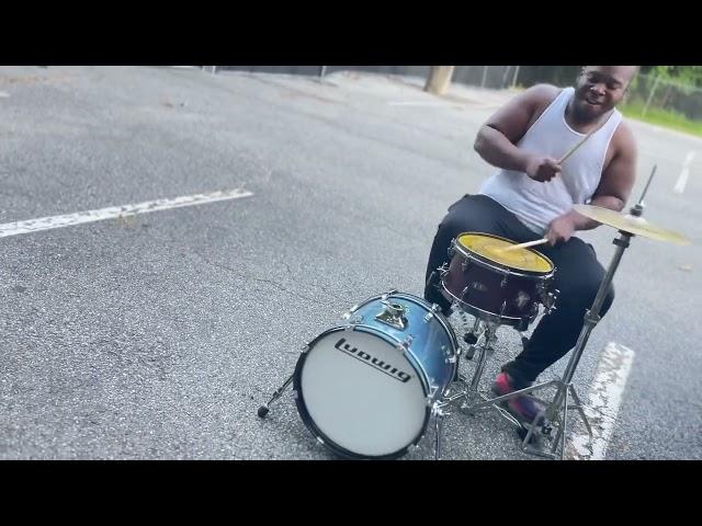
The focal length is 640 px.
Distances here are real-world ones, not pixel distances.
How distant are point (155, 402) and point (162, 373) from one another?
21cm

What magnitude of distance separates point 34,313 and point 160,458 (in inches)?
43.4

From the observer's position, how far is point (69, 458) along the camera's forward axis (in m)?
2.19

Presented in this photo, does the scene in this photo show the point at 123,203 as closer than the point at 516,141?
No

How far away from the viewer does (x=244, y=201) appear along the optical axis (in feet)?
16.4

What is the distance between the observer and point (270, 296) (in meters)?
3.60

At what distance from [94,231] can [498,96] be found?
15714 mm

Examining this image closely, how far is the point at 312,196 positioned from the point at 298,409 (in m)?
3.22

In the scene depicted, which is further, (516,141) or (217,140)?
(217,140)

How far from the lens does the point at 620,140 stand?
2.96m

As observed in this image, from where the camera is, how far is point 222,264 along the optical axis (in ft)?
12.6

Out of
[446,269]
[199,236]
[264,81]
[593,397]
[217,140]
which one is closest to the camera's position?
[446,269]

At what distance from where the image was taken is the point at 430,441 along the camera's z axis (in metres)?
2.65

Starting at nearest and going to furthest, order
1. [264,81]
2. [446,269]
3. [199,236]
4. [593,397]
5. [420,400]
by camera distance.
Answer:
[420,400], [446,269], [593,397], [199,236], [264,81]

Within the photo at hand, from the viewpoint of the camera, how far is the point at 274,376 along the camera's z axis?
2.89 metres

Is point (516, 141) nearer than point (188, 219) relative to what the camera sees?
Yes

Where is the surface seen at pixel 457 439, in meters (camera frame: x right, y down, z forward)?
(0.46, 0.76, 2.72)

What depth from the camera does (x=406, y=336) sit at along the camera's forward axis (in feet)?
7.46

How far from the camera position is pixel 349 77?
1402 cm

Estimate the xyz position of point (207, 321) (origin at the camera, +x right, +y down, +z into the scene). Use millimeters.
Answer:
(-719, 295, 3211)

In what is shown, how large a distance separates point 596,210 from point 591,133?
47 centimetres

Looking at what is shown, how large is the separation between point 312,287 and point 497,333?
112 cm

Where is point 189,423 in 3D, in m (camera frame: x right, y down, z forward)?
(-0.63, 0.62, 2.47)
